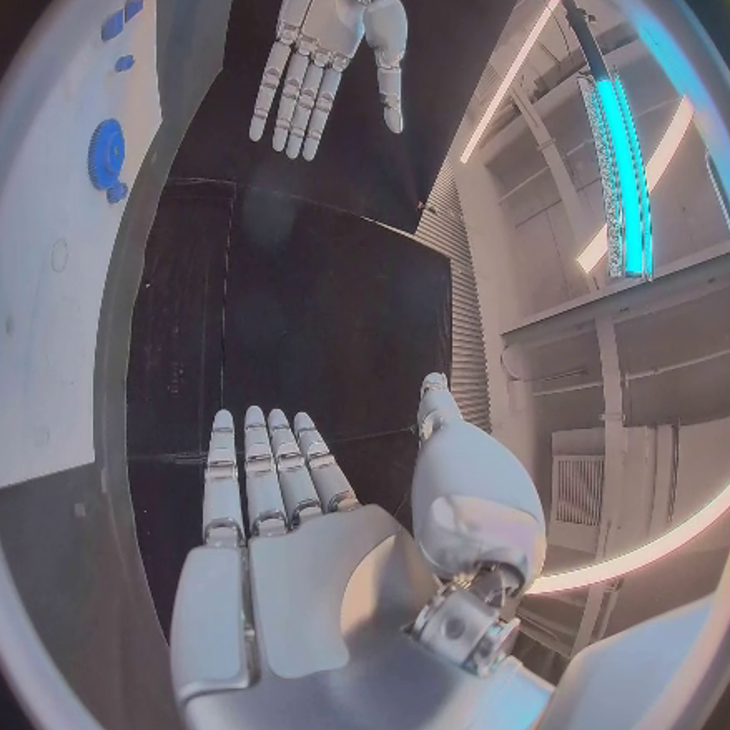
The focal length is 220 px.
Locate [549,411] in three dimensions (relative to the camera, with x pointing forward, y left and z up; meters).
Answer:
(1.578, -1.638, -0.314)

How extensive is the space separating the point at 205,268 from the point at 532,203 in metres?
2.842

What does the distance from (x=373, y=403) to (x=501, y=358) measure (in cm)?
120.3

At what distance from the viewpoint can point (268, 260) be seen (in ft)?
2.450

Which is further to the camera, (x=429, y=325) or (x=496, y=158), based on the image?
(x=496, y=158)

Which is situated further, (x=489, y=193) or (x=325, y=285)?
(x=489, y=193)

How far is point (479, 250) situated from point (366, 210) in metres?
1.146

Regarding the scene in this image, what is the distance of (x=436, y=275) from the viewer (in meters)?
1.165

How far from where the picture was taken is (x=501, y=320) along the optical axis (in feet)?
5.308

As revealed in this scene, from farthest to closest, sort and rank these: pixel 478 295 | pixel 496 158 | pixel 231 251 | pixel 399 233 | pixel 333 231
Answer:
1. pixel 496 158
2. pixel 478 295
3. pixel 399 233
4. pixel 333 231
5. pixel 231 251

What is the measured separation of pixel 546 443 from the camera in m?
1.545

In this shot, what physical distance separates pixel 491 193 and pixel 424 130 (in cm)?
184.0

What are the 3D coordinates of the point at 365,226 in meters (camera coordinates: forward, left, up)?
(0.965, 0.000, 0.510)

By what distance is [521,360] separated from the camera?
1643 mm

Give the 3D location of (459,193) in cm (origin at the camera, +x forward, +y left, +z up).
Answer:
(163.4, -81.3, 119.0)

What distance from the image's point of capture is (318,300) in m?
0.822

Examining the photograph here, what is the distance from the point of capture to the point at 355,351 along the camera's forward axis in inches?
34.31

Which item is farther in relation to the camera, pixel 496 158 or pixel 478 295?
pixel 496 158

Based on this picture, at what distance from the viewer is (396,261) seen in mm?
1031

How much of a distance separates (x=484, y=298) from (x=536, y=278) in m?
0.904

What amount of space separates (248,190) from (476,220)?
1801 mm

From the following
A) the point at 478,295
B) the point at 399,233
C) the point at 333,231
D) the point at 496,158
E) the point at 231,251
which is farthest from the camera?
the point at 496,158

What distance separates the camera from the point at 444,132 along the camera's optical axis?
0.796 meters
